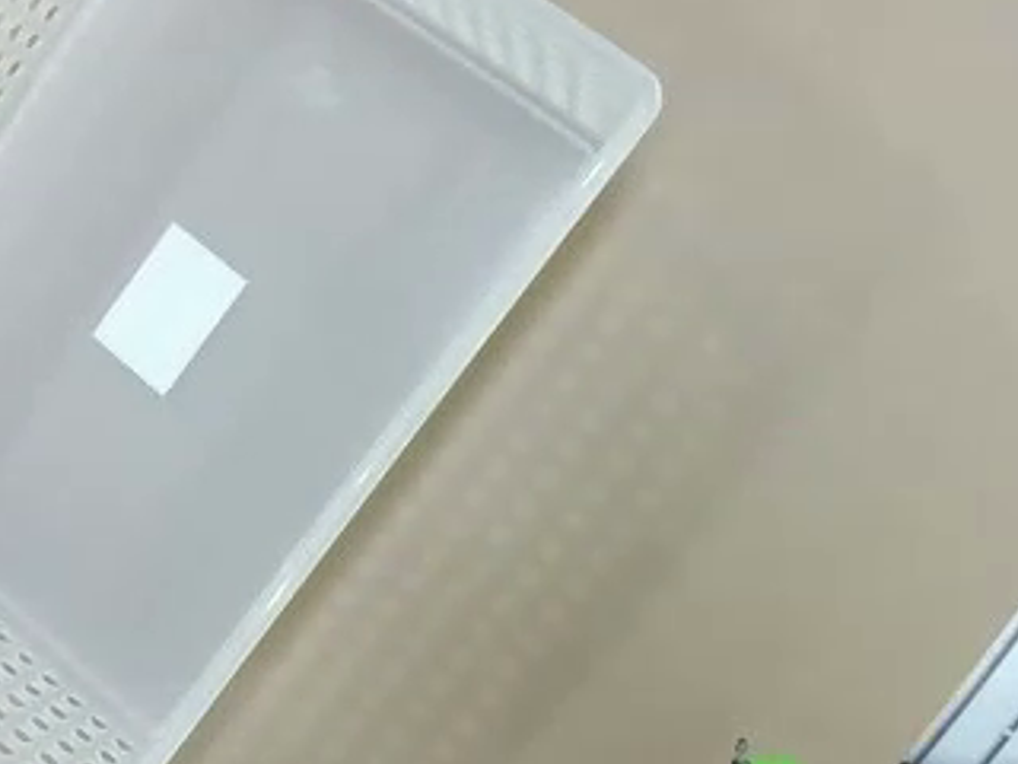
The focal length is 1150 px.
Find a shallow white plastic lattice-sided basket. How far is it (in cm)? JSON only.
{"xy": [217, 141], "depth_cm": 38.5}
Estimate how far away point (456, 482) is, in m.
0.379
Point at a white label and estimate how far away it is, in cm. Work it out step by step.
Pixel: (179, 291)
Edges: (128, 364), (209, 253)
Apparent size = √((209 − 128)² + (364 − 253)²) = 137 px
True size ≈ 4.8 cm
Distance from the camera = focal length × true size / apparent size = 1150 × 4.8 / 137 = 40.3 cm
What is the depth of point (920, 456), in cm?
34.8
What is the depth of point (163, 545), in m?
0.401
